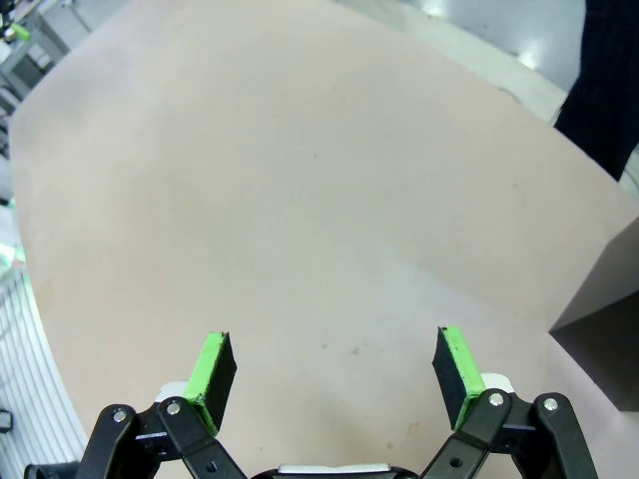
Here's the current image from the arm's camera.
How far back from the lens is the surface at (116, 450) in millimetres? 71 mm
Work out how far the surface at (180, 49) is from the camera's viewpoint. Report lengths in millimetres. 499 mm
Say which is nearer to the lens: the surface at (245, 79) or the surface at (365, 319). the surface at (365, 319)
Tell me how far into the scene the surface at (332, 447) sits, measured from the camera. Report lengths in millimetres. 264 mm
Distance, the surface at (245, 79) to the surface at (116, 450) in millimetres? 452 mm
